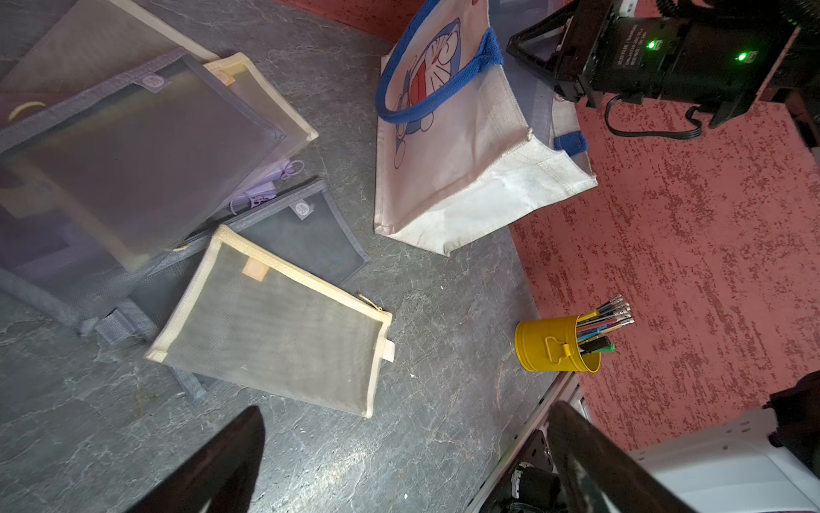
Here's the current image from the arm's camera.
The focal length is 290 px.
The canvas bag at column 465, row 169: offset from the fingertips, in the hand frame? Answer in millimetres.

right: 62; up: 24; forward: 250

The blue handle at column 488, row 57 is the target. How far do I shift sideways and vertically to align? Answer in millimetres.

right: 73; up: 119

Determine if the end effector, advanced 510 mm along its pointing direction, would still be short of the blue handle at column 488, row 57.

No.

